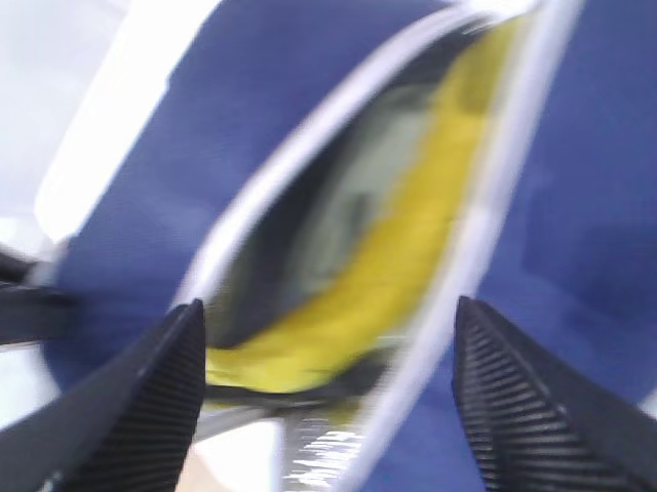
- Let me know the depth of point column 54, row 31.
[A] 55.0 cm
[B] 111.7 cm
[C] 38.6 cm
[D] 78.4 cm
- [A] 55.0 cm
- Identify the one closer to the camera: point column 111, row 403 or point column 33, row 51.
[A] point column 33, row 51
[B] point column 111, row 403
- [B] point column 111, row 403
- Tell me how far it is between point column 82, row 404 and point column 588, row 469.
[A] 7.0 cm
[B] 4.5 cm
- [A] 7.0 cm
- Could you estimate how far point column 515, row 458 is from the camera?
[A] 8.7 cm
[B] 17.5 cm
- [A] 8.7 cm
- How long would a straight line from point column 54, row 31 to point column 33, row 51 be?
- 3.2 cm.
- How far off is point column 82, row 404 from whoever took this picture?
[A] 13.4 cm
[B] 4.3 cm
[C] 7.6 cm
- [C] 7.6 cm
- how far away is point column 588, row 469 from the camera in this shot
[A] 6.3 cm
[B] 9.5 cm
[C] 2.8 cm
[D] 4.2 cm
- [A] 6.3 cm
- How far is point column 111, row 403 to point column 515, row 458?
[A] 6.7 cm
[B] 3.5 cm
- [A] 6.7 cm
